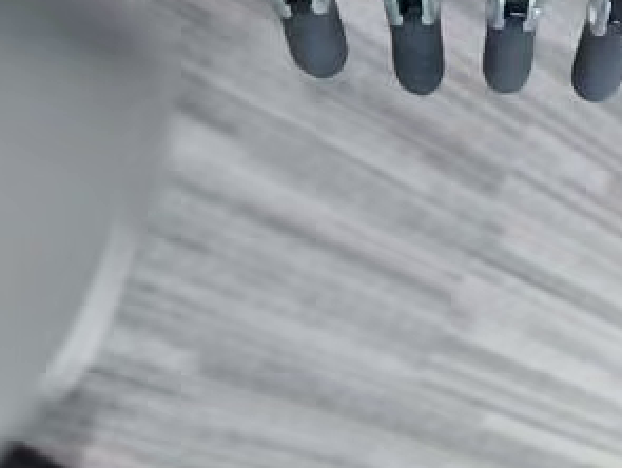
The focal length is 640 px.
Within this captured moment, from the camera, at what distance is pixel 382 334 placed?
25.88 inches

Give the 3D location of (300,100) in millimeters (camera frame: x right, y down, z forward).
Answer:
(-8, -123, 604)

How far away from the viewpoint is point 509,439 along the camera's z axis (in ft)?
2.351

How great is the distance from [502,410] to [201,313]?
1.159 ft

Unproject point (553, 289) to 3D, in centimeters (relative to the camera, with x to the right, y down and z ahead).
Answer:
(28.2, 6.7, 70.9)

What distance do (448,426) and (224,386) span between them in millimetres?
246

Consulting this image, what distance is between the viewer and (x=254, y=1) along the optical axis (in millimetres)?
582

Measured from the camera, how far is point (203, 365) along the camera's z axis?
2.011 feet

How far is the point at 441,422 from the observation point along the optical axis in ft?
2.261

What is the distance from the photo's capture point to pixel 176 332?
60.3 cm

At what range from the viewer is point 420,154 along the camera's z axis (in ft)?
2.114

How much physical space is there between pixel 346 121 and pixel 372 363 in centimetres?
24.6

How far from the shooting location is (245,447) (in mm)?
634

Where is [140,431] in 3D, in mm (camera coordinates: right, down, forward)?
(-140, 170, 607)

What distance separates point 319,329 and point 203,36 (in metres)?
0.284

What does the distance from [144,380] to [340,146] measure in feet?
0.877

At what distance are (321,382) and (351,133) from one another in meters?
0.245

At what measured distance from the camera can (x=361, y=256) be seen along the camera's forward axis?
640mm

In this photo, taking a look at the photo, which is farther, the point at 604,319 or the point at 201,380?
the point at 604,319
